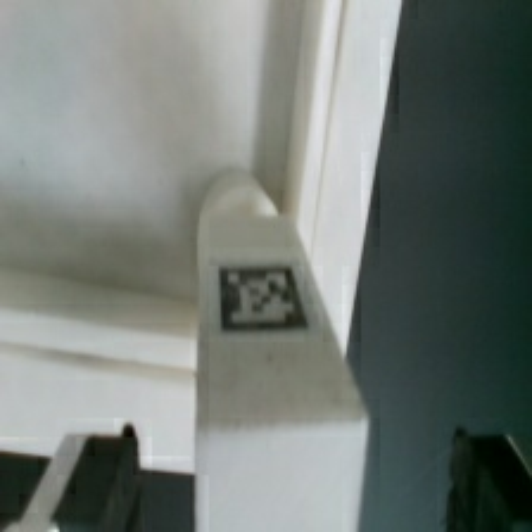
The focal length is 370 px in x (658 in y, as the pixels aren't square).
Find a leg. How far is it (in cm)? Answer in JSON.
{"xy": [267, 357], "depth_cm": 7.6}
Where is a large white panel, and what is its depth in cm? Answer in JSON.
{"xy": [119, 167], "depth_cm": 14.8}
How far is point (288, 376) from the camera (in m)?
0.073
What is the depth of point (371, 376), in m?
0.192
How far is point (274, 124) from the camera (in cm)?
16.0
